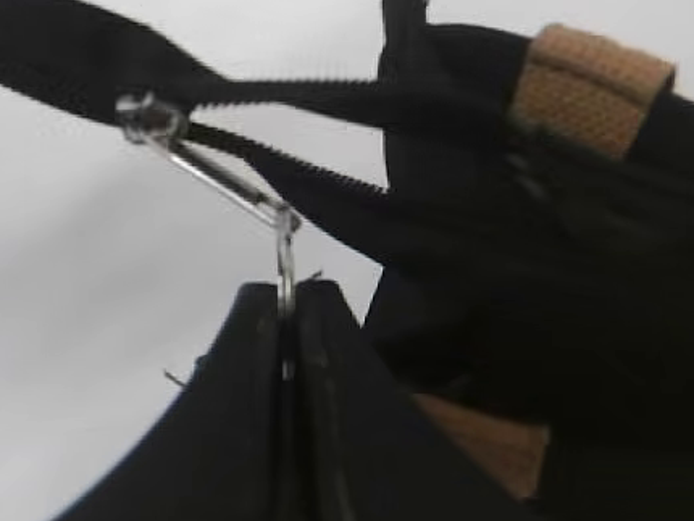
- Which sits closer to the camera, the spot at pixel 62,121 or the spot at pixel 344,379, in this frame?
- The spot at pixel 344,379
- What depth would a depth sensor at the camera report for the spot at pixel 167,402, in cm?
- 32.1 cm
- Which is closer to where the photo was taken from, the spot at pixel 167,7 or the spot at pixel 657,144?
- The spot at pixel 657,144
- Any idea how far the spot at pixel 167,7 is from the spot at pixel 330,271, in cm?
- 17.8 cm
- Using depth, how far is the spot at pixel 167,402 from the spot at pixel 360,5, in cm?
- 21.0 cm
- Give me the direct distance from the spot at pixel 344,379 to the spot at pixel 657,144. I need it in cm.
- 9.8 cm
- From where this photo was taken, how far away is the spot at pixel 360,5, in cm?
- 38.5 cm
